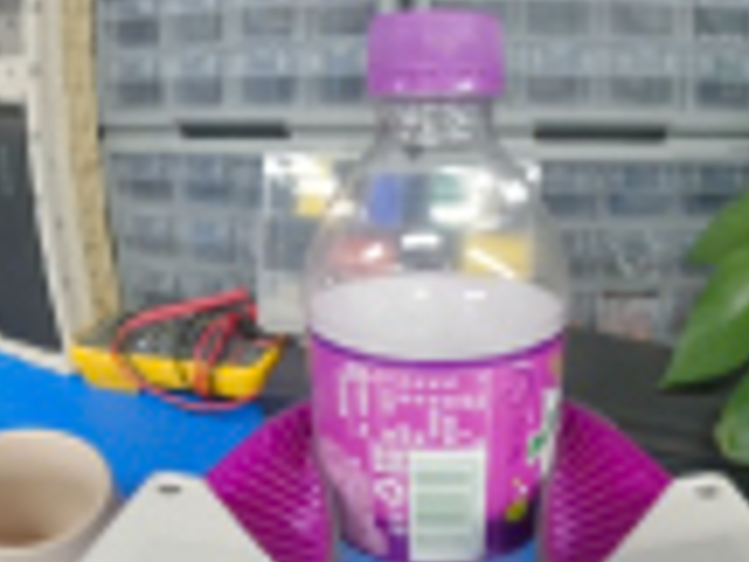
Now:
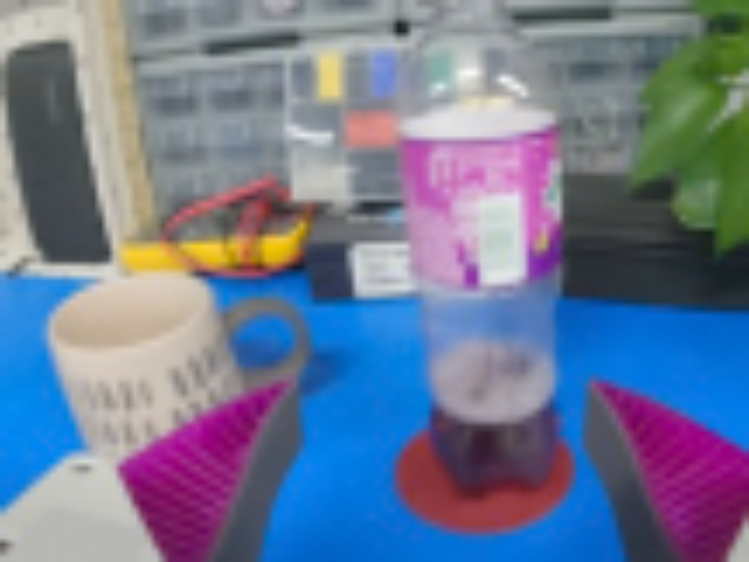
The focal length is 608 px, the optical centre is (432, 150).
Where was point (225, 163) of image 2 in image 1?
[197, 261]
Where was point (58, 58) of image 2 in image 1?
[13, 126]
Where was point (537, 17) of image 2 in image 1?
[573, 134]
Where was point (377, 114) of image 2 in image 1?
hidden
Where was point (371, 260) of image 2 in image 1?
hidden
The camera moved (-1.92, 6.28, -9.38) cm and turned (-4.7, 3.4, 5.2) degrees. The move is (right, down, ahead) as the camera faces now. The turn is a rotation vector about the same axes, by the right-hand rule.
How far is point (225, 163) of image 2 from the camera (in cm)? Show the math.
Same point in image 1: (197, 261)
Lens distortion: too large to triangulate
Estimated depth ≈ 58.1 cm
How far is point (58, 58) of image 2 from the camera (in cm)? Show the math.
Same point in image 1: (13, 126)
Lens distortion: too large to triangulate
Estimated depth ≈ 46.6 cm
